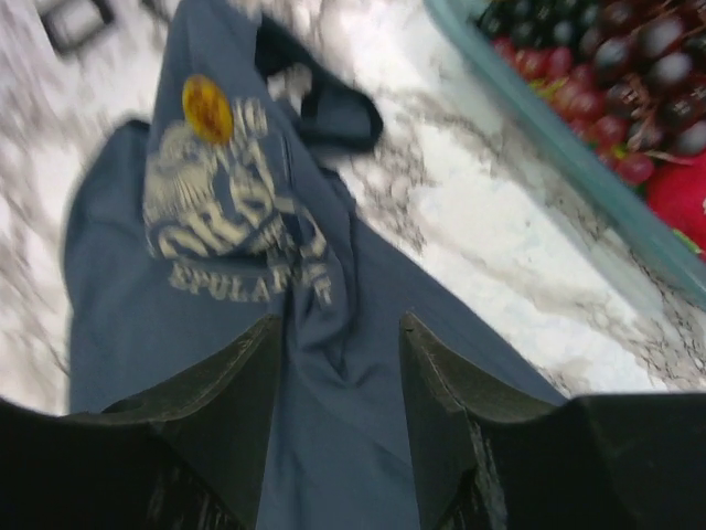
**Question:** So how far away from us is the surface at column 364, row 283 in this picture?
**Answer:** 332 millimetres

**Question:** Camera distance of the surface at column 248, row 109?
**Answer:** 299 millimetres

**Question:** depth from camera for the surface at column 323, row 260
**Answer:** 305 millimetres

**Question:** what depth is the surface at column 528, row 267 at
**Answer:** 317 millimetres

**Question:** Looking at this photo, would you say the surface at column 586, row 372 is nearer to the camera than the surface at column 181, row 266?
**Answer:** yes

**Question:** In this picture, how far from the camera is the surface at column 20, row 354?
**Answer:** 388 millimetres

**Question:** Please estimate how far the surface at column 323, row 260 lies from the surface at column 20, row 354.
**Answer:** 305 millimetres

